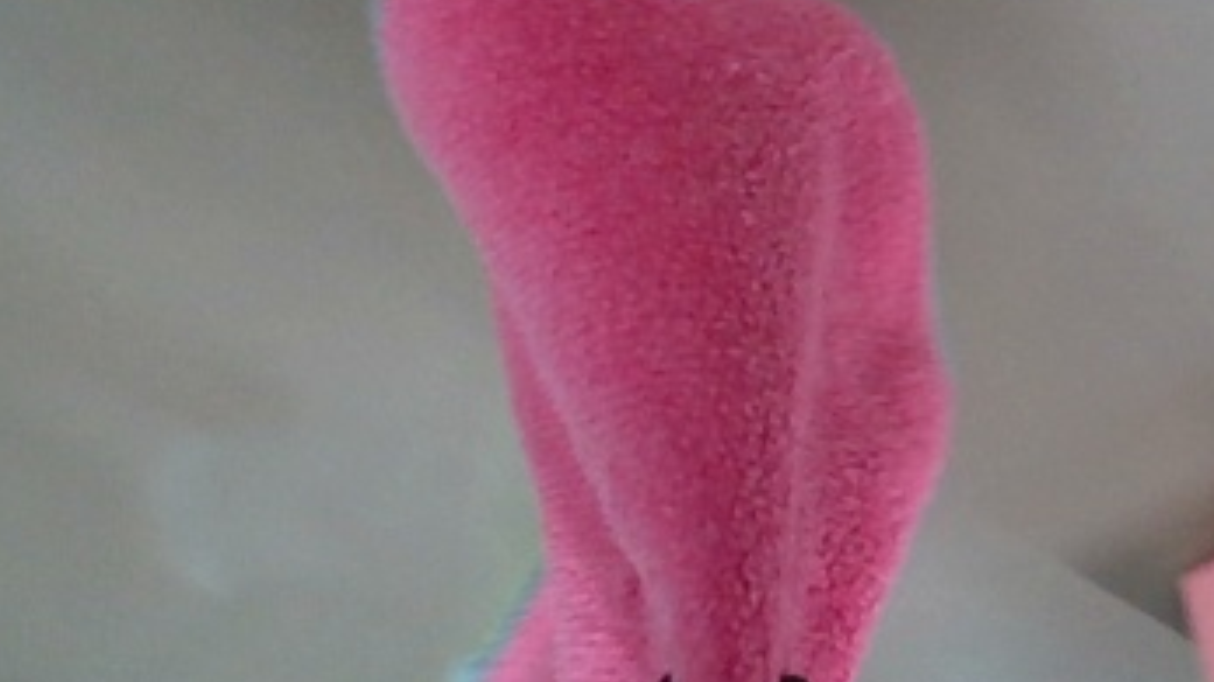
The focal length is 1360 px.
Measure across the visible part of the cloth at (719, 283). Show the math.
Actual size ≈ 6.0 cm
Opposite edges: (497, 321), (928, 249)
Size in the image = sqrt((928 - 497)^2 + (321 - 249)^2) = 437 px
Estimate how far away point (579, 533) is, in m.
0.168
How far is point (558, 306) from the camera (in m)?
0.167
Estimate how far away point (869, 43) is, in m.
0.195
